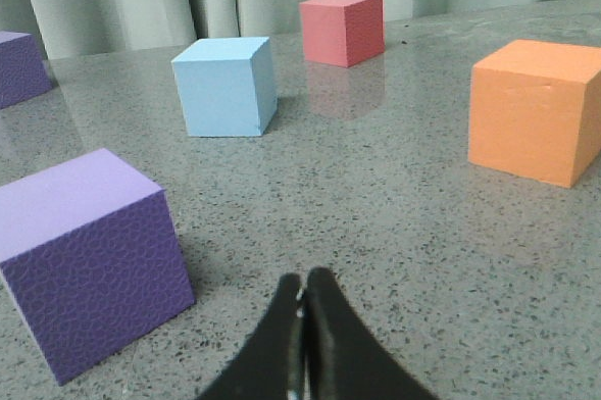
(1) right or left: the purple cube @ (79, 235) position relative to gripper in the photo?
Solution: left
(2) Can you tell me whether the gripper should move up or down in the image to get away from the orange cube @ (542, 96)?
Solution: down
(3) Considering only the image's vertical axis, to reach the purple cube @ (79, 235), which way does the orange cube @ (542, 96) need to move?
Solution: down
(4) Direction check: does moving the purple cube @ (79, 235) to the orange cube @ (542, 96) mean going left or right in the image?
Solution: right
